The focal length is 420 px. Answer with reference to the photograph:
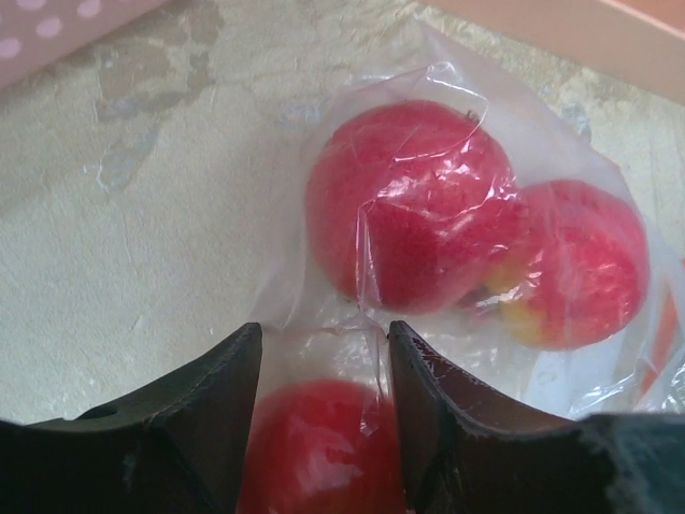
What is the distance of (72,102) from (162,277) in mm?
76

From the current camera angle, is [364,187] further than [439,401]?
Yes

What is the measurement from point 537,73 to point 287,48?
0.469 feet

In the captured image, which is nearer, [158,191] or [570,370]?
[158,191]

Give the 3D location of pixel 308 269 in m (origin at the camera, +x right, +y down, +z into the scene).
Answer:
(-0.015, 0.005, 0.181)

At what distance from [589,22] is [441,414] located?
229 millimetres

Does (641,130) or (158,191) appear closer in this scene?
(158,191)

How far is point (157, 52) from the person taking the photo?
0.173 metres

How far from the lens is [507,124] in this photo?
0.226m

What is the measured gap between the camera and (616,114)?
25.3 cm

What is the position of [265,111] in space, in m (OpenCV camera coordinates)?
(-0.034, -0.064, 0.185)

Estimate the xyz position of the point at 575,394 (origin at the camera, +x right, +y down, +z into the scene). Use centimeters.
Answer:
(12.9, 7.6, 22.8)

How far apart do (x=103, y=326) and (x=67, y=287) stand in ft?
0.064

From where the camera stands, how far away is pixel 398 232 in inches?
5.35

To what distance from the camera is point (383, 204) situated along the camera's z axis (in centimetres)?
13.4

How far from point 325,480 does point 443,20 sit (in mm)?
220

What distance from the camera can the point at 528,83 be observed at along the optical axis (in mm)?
233

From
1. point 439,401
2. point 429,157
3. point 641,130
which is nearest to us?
point 439,401

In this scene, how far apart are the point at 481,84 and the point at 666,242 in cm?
15.9

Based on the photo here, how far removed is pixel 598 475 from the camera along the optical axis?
35mm

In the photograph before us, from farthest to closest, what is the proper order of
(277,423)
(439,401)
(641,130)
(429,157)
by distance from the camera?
1. (641,130)
2. (429,157)
3. (277,423)
4. (439,401)

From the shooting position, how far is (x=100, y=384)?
158mm

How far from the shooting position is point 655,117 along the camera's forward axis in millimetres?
263
